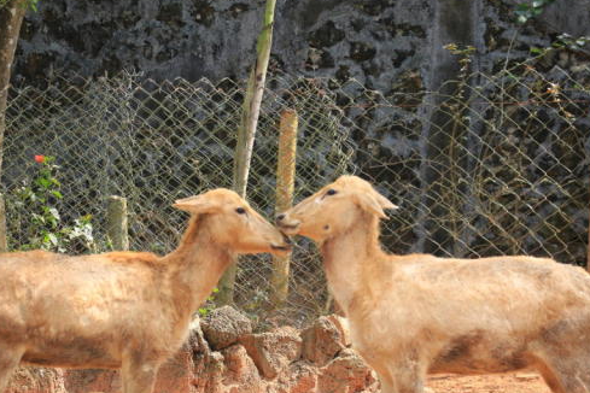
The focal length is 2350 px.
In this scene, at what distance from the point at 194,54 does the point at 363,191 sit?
7.78m

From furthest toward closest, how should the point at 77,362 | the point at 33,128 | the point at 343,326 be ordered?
1. the point at 33,128
2. the point at 343,326
3. the point at 77,362

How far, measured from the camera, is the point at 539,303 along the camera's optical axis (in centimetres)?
1368

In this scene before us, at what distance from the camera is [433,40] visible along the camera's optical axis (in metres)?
22.0

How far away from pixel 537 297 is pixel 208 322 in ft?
12.4

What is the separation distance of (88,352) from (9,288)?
0.62 m

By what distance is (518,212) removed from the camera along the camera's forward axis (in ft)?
70.1

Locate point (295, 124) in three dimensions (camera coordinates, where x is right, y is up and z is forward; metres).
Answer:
(0.00, 0.53, 17.44)

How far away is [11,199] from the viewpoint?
1775cm

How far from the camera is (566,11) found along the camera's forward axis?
72.5 feet

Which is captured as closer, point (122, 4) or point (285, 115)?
point (285, 115)

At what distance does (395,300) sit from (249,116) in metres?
4.34

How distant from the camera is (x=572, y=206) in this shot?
72.4 ft

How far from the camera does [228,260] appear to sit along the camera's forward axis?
586 inches

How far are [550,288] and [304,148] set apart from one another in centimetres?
481

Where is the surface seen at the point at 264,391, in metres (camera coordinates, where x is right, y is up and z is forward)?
(-0.22, -1.39, 16.81)

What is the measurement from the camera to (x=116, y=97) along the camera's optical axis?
18956mm

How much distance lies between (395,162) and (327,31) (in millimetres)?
1549

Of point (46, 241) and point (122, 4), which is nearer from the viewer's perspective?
point (46, 241)

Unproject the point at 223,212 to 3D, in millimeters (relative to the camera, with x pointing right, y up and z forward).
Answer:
(-444, -102, 14685)

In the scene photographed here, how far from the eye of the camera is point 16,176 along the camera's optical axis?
19.8 meters

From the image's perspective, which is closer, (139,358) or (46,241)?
(139,358)

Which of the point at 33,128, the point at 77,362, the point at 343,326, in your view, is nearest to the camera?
the point at 77,362
